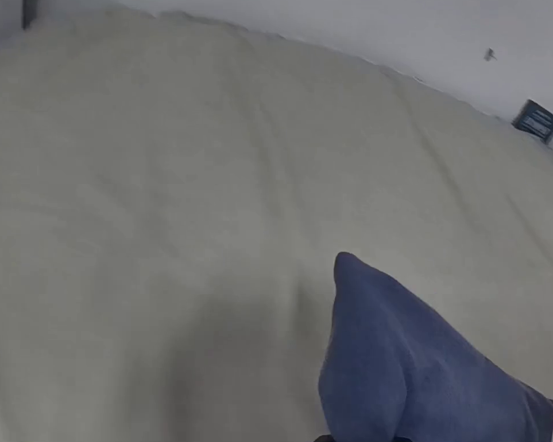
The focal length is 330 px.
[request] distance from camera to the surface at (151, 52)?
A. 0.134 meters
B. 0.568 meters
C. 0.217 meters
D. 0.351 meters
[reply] B
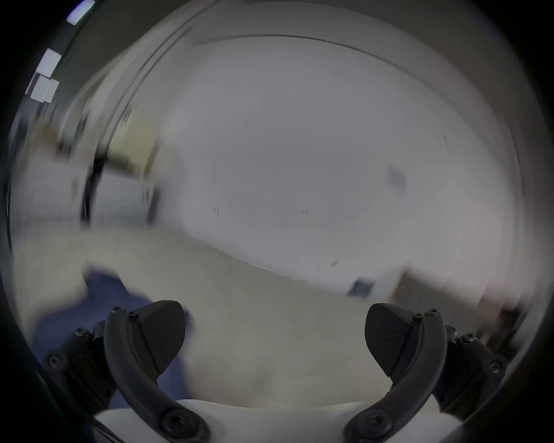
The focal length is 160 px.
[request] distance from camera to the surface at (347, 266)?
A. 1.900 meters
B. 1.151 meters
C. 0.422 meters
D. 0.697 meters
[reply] B
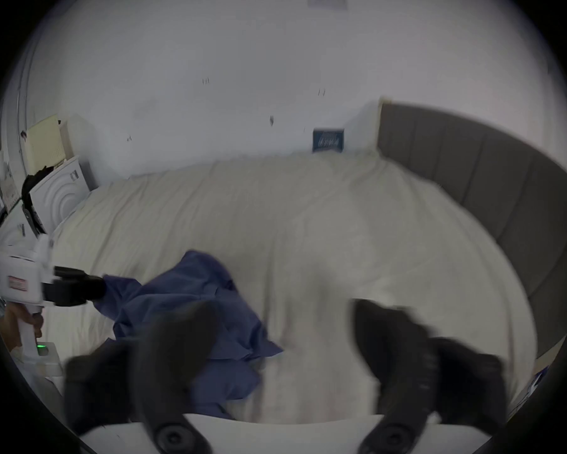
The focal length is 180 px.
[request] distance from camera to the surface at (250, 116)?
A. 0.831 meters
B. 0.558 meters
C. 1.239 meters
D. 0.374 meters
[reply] A
